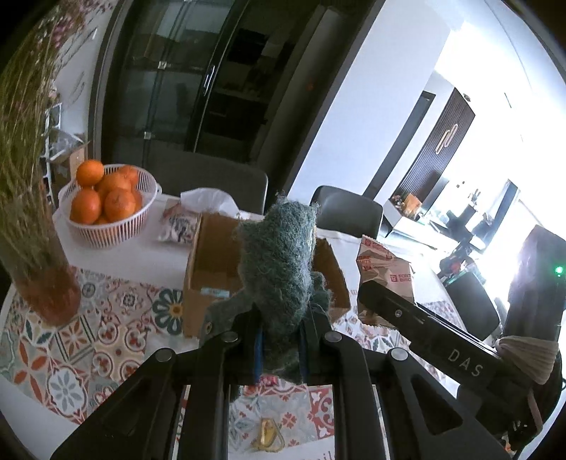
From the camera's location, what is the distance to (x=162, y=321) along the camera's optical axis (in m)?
0.319

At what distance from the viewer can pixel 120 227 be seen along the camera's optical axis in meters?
0.349

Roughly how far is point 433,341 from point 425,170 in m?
3.214

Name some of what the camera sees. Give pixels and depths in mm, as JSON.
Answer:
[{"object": "packet", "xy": [385, 269], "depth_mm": 161}, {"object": "tissue pack", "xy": [208, 201], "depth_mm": 459}, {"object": "open cardboard box", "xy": [212, 269], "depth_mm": 418}, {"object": "patterned tablecloth", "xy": [106, 332], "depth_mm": 251}]

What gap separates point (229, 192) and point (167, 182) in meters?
0.185

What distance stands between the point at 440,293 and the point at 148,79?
2019 millimetres

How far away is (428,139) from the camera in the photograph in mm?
2104

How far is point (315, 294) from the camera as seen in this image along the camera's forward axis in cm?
11.2

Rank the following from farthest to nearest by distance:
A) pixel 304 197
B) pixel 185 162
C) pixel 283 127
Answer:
pixel 304 197, pixel 283 127, pixel 185 162

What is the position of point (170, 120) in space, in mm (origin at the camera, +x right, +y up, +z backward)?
(-733, 798, -1155)

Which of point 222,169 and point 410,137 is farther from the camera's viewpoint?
point 410,137

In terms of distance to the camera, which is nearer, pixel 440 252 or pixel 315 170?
pixel 315 170

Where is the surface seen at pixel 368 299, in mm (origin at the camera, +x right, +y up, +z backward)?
(61, -40, -137)

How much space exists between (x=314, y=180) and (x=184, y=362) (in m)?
1.577

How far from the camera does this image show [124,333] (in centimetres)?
27.0

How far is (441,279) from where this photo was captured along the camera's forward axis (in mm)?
1498

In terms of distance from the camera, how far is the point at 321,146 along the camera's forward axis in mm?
1358

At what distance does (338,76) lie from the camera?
1018 mm
